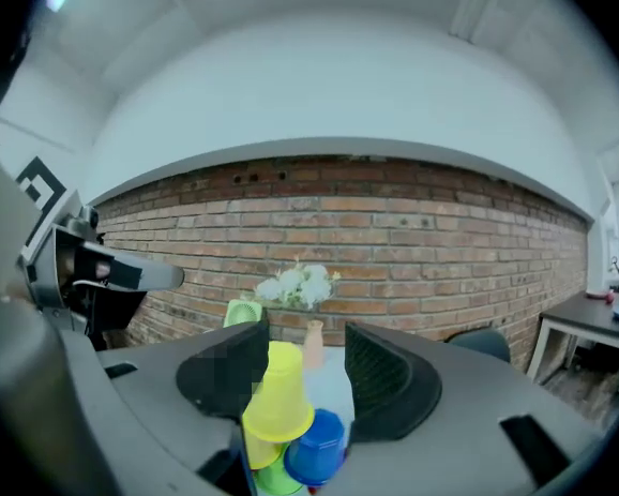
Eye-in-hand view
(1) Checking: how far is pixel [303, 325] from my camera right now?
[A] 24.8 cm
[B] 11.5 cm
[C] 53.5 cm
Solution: C
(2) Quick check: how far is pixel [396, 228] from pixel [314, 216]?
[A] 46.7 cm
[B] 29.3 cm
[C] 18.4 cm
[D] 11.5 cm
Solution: B
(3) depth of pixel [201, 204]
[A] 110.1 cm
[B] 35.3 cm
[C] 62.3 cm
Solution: C
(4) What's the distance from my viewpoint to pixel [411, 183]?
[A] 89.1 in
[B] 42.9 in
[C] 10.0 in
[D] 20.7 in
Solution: D
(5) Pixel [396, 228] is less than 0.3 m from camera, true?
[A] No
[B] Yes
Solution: A
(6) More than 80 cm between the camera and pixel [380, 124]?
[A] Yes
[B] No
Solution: B
